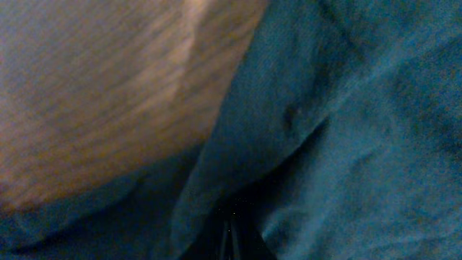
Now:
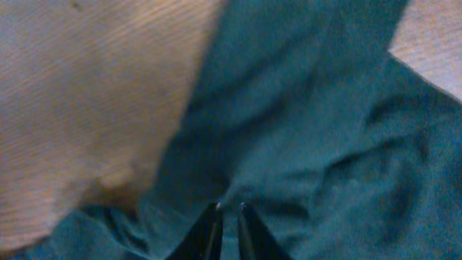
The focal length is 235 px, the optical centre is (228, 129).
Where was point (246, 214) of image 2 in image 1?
on the gripper
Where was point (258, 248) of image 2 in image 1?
on the gripper
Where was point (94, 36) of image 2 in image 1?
out of view
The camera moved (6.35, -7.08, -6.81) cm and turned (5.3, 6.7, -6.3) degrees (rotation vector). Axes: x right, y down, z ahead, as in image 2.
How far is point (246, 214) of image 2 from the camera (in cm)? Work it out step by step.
Same point in image 1: it moves with the camera, so can't triangulate
Depth ≈ 7.9 cm
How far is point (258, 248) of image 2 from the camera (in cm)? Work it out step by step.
Same point in image 1: it moves with the camera, so can't triangulate
Depth ≈ 5.8 cm
